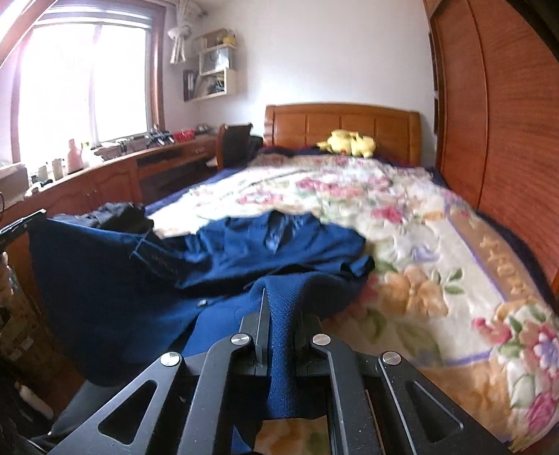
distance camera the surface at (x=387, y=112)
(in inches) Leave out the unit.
65.4

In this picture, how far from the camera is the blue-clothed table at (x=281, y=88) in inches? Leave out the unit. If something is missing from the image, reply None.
None

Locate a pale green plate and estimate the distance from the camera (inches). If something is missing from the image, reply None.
None

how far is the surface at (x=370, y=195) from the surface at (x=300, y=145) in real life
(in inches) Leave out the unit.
48.3

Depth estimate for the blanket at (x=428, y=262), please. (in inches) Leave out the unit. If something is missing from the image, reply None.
18.4

